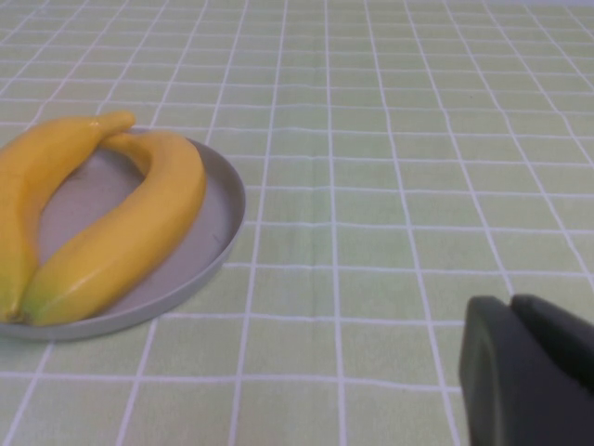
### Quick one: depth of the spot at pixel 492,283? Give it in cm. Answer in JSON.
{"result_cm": 32.7}

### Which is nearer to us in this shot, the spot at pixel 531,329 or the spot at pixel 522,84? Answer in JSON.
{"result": "spot at pixel 531,329"}

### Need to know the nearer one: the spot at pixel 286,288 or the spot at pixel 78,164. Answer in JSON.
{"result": "spot at pixel 286,288"}

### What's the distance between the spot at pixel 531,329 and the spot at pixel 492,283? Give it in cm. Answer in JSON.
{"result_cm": 24.0}

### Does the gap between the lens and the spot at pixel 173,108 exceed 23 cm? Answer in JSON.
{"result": true}

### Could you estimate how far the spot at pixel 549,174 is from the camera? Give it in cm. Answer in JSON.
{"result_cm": 41.3}

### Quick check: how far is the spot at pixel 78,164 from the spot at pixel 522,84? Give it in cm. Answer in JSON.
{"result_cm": 38.9}

